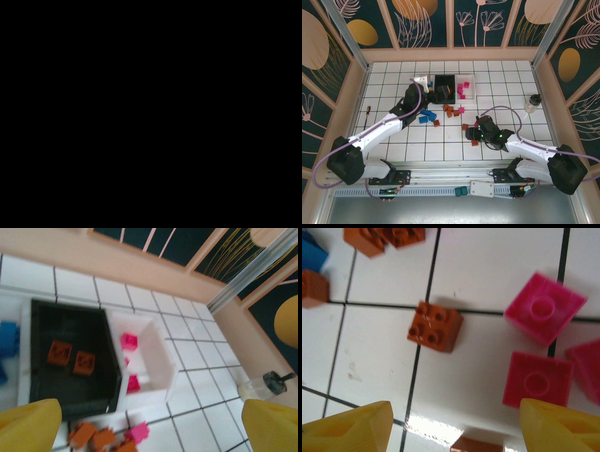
Which way must you shift to be aligned with the white bin @ (160, 358): left or right?
right
If we only count the gripper's forward direction, how far is the white bin @ (160, 358) from the fingertips? Measure in cm.
26.0
How far the fingers are from the black bin @ (100, 381)? Measure in cm.
25.4
